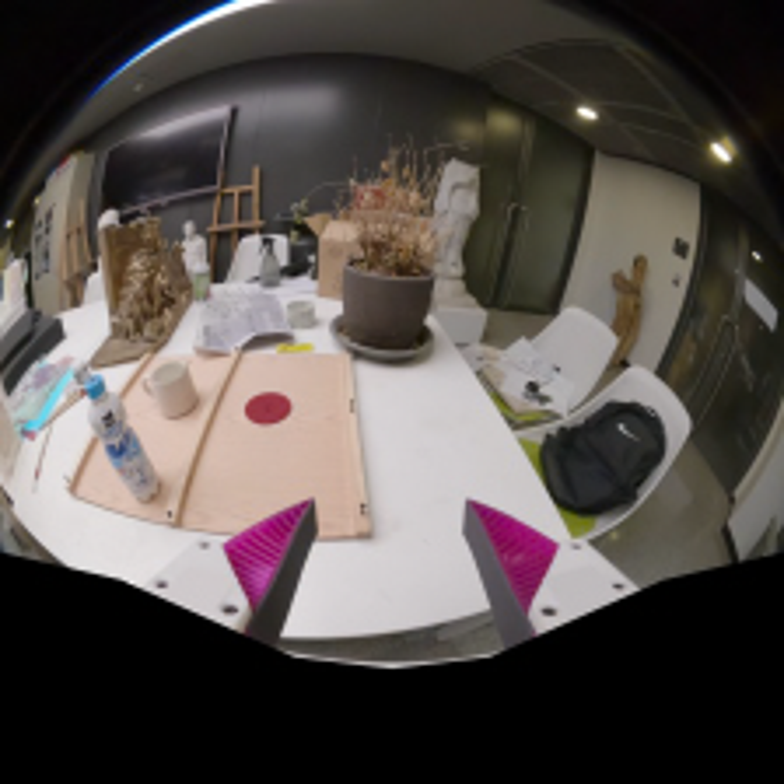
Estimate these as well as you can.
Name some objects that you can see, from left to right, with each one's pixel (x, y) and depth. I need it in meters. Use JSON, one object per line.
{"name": "white mug", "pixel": [173, 386], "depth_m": 0.442}
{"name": "wooden easel", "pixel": [215, 229], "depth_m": 1.982}
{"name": "wooden board", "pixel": [218, 474], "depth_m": 0.401}
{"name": "white chair", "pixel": [246, 260], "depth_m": 1.654}
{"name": "red round coaster", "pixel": [267, 407], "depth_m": 0.537}
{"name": "cardboard box", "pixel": [337, 243], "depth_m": 0.906}
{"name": "potted dried plant", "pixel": [390, 285], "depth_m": 0.626}
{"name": "white chair", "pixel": [575, 341], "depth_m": 1.239}
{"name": "black backpack", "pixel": [596, 467], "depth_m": 0.764}
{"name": "brown sculpture", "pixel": [628, 292], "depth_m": 2.368}

